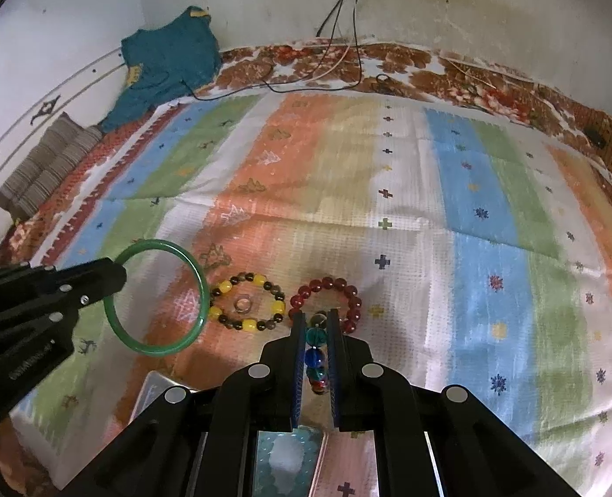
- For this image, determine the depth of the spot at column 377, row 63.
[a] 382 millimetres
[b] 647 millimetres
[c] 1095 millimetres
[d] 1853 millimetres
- [b] 647 millimetres
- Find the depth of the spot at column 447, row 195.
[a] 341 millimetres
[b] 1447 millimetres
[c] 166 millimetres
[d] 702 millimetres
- [a] 341 millimetres
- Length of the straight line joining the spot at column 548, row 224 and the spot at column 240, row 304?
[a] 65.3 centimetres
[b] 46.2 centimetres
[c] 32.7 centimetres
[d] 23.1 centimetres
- [b] 46.2 centimetres
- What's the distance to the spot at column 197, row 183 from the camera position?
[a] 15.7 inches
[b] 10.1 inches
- [a] 15.7 inches
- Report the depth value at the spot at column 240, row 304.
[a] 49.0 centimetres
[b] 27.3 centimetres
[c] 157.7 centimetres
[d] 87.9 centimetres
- [b] 27.3 centimetres
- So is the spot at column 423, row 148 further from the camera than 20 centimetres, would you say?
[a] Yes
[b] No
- [a] Yes
